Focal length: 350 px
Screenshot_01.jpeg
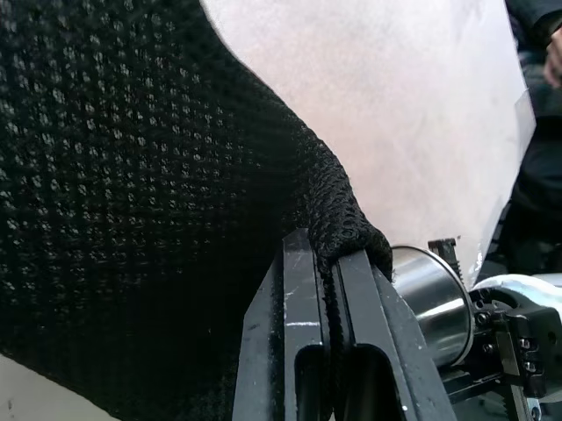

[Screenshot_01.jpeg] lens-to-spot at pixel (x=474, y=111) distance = 35.6 centimetres
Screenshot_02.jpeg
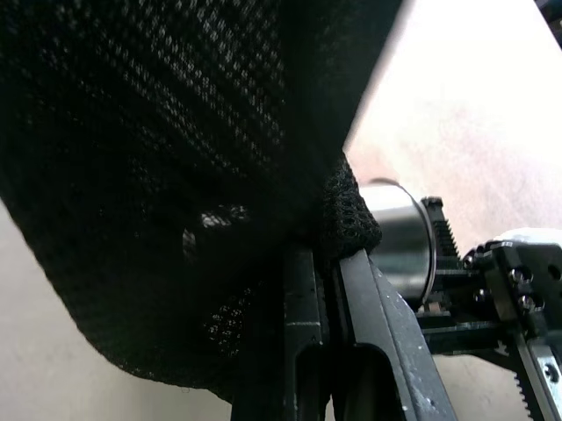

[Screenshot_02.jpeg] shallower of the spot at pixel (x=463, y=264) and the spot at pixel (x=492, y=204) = the spot at pixel (x=463, y=264)
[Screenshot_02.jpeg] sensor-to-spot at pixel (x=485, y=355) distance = 13.7 centimetres
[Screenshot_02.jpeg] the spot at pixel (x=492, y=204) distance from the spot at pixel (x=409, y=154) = 8.8 centimetres
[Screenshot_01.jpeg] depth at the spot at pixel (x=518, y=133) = 45.4 centimetres
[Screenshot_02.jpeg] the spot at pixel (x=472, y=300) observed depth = 15.1 centimetres
